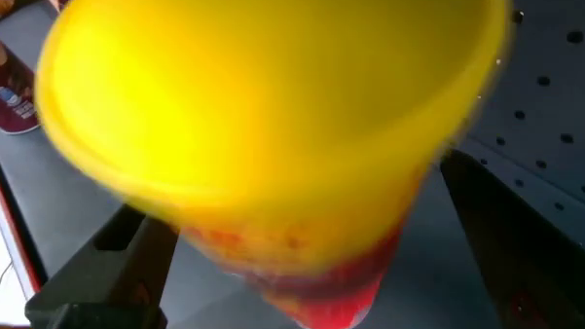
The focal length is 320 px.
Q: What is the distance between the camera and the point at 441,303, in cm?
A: The point at 441,303 has a depth from the camera of 20.8 cm.
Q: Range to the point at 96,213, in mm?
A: From the lens, the point at 96,213 is about 272 mm away.
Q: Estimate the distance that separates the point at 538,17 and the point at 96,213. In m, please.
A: The segment joining the point at 538,17 and the point at 96,213 has a length of 0.336 m.
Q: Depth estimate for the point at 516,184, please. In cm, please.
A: The point at 516,184 lies at roughly 22.0 cm from the camera.
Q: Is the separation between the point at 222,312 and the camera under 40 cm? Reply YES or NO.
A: YES.
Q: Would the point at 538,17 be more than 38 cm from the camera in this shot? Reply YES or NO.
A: NO.
